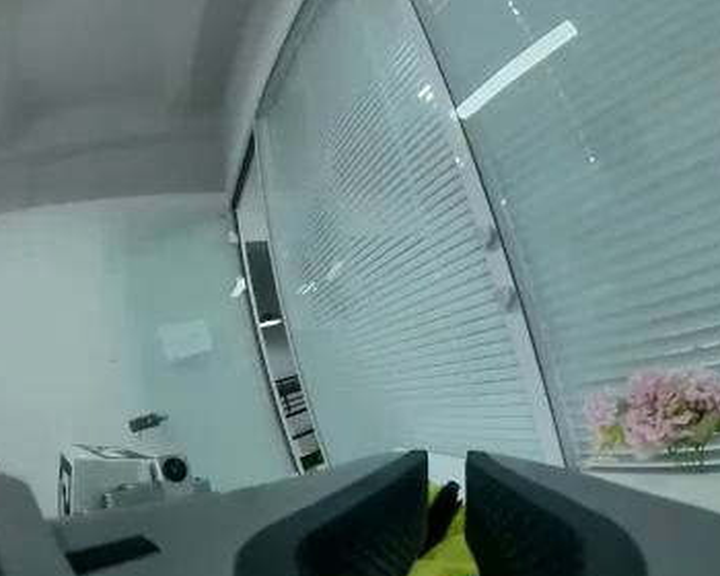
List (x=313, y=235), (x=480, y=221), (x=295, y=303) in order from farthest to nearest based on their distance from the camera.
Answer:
1. (x=295, y=303)
2. (x=313, y=235)
3. (x=480, y=221)

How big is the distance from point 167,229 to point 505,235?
7.690 ft

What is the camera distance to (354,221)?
2.642 ft

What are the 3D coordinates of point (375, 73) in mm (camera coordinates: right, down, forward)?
(11, -512, 675)

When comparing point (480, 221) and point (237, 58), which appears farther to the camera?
point (237, 58)

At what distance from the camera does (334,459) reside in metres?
1.192

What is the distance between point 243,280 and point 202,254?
341 millimetres

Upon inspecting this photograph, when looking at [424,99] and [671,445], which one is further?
[424,99]

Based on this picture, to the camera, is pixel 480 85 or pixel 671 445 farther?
pixel 480 85

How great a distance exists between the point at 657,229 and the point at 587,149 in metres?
0.139

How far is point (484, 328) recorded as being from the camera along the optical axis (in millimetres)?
474

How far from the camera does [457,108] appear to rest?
1.586 ft

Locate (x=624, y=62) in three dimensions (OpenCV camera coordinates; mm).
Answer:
(299, -291, 243)

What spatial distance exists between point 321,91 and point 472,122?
0.665 m

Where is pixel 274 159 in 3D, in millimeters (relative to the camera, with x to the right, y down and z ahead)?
(-397, -568, 1386)

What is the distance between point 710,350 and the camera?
19.6 cm

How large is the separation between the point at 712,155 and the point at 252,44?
2203 millimetres

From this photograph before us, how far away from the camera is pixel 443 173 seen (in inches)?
20.44

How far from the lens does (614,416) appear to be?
0.235 meters

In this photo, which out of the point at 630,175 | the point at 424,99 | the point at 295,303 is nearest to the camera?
the point at 630,175

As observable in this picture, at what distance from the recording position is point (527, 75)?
36.4cm

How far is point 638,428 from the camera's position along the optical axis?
0.686ft

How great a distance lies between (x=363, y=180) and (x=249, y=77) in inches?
56.29
